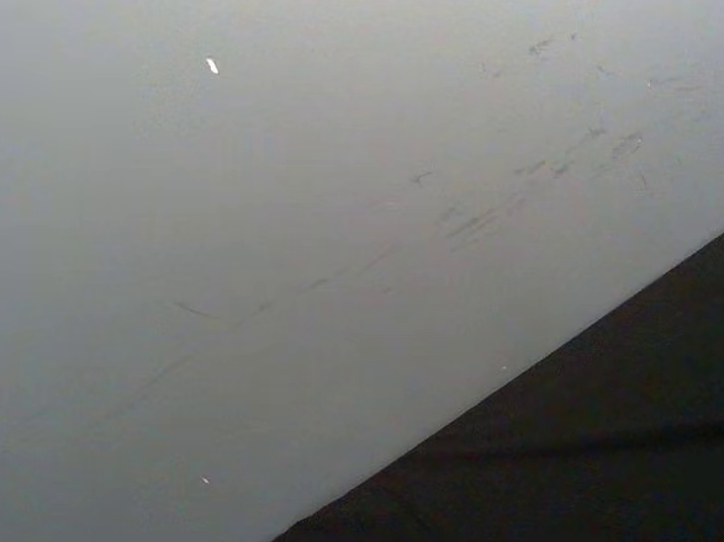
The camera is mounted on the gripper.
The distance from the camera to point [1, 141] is 30.0 centimetres.
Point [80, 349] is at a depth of 33.1 centimetres.
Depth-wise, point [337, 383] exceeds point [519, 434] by 10.1 centimetres.
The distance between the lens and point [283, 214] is 36.2 centimetres.
